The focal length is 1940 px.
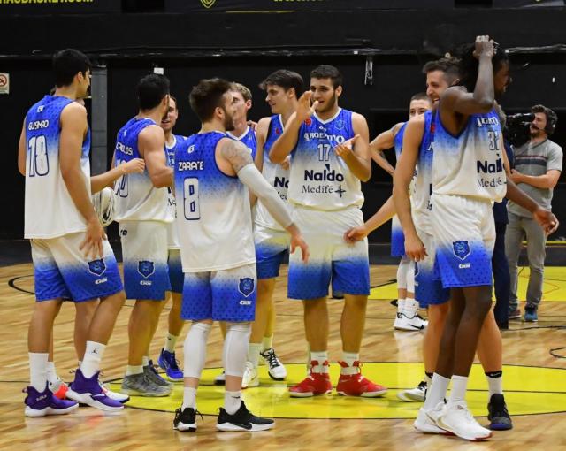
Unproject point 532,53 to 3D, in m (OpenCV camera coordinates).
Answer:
(3.68, -2.53, 28.52)

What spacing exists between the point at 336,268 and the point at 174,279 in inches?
53.0

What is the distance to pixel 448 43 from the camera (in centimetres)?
2816

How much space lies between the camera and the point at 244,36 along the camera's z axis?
2947 centimetres

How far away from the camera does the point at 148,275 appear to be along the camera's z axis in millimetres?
11618

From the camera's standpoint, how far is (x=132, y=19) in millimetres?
29936

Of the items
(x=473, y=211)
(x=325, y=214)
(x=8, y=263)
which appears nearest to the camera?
(x=473, y=211)

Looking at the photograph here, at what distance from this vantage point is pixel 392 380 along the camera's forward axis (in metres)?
12.3

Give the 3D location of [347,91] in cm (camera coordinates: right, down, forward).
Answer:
(98, -205, 2955)

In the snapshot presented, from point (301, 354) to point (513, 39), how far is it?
48.7 feet

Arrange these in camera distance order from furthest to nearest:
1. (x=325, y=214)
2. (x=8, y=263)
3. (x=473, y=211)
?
(x=8, y=263), (x=325, y=214), (x=473, y=211)

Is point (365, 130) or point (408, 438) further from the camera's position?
point (365, 130)

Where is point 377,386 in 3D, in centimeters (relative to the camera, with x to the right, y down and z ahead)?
(56, 95, 1150)

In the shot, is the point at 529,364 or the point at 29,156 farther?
the point at 529,364

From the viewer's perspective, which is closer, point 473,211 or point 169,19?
point 473,211

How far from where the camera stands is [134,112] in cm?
3037

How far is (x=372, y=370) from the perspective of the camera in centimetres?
1295

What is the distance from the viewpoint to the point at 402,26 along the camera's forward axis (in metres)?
28.6

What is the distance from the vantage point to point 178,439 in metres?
9.57

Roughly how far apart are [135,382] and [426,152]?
8.24 feet

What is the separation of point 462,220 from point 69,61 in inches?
97.1

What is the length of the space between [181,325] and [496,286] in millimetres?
3516

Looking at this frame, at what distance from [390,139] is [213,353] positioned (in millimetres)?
3001
